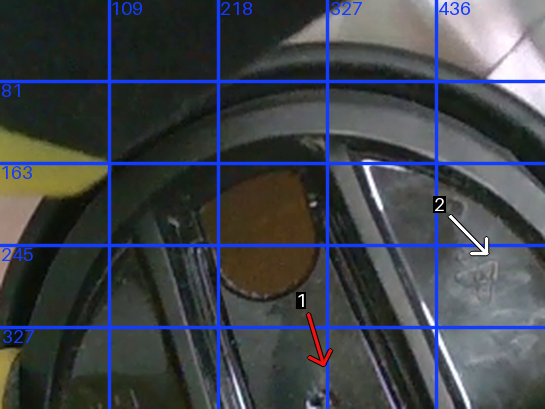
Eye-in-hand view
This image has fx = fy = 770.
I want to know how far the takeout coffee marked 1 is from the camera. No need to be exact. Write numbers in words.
eighty-seven millimetres
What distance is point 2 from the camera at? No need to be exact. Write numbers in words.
eighty-five millimetres
